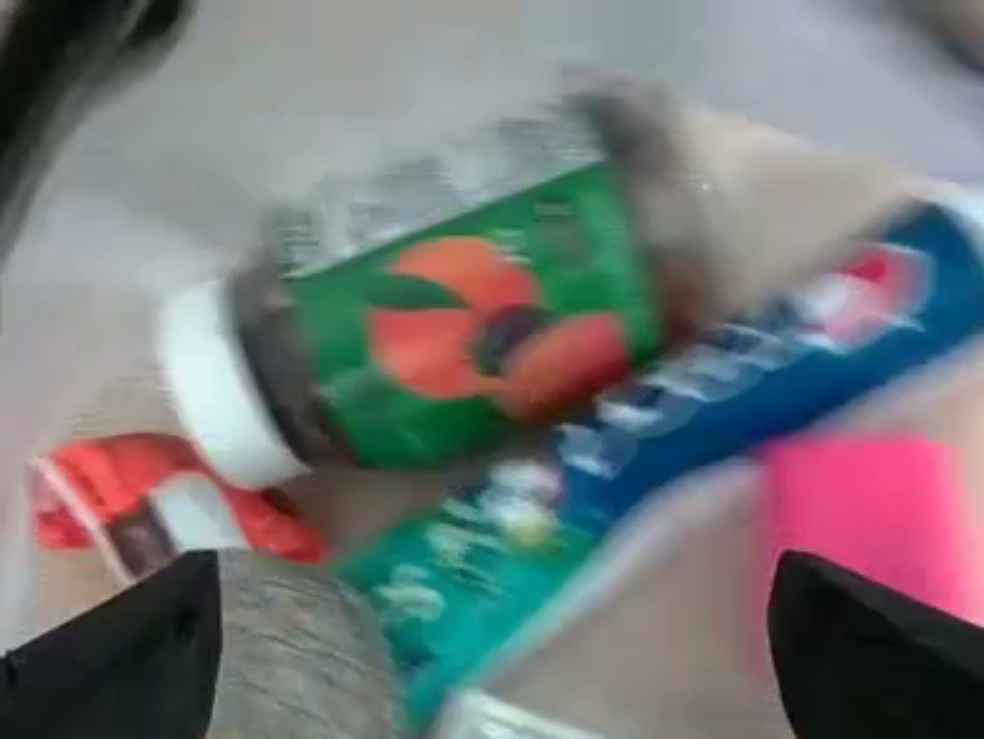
Shifting the gripper to the camera's right: is that moving closer to the blue tube?
(A) yes
(B) no
Answer:
A
Moving sideways, through which edge could the pink block at 866,530 leave the frame after the shorter trip: left or right?
(A) left
(B) right
Answer:
B
After mirroring the image top-to-bottom, which would appear higher, the pink block at 866,530 or the jar?
(A) the pink block
(B) the jar
Answer:
A
Coming at the blue tube from the side nearest the gripper: is that from the left or right in the image?
(A) left
(B) right
Answer:
A
If the gripper were directly over the pink block at 866,530 but should be over the jar, which way should it shift to correct the error, left or right?
(A) right
(B) left
Answer:
B
